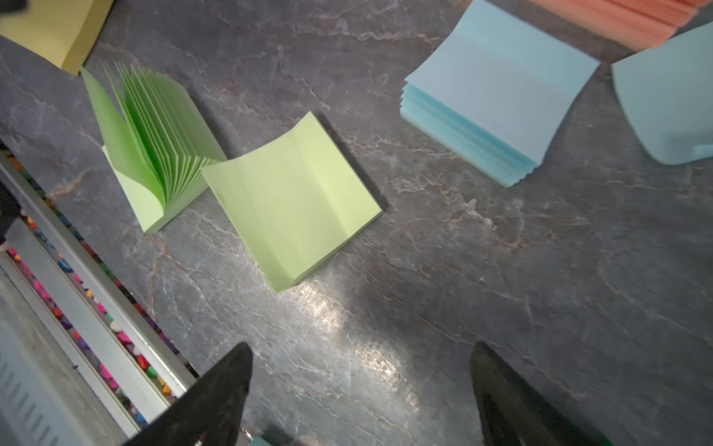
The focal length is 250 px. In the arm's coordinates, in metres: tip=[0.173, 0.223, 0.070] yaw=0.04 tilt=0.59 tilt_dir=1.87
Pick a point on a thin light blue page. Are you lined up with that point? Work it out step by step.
Thin light blue page: pixel (652, 107)
Where the gripper would land: (376, 315)
Offset right in the picture: about 0.152 m
Offset up in the picture: about 0.110 m
Picture right, in the arm's axes = (cos(yaw), sin(yaw)) = (cos(0.04), sin(0.04)) = (0.999, 0.040)
Picture up, in the arm's axes = (-sin(yaw), cos(yaw)) = (-0.040, 0.999)
Move = offset right * picture right + offset up * picture up = 0.152 * (0.999, 0.040) + 0.110 * (-0.040, 0.999) = (0.147, 0.116) m
Target = tip + move = (0.173, 0.223) + (0.147, 0.116) = (0.320, 0.339) m
Distance to move = sqrt(0.147^2 + 0.116^2) = 0.187 m
Lined up (within 0.02 m)? 0.187 >= 0.02, so no
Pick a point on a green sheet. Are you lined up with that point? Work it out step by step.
Green sheet: pixel (298, 203)
Where the gripper would land: (376, 315)
Offset right in the picture: about -0.045 m
Offset up in the picture: about 0.064 m
Picture right, in the arm's axes = (cos(yaw), sin(yaw)) = (cos(0.04), sin(0.04)) = (0.999, 0.040)
Picture up, in the arm's axes = (-sin(yaw), cos(yaw)) = (-0.040, 0.999)
Move = offset right * picture right + offset up * picture up = -0.045 * (0.999, 0.040) + 0.064 * (-0.040, 0.999) = (-0.048, 0.062) m
Target = tip + move = (0.173, 0.223) + (-0.048, 0.062) = (0.125, 0.285) m
Distance to move = sqrt((-0.048)^2 + 0.062^2) = 0.078 m
Lined up (within 0.02 m)? 0.078 >= 0.02, so no
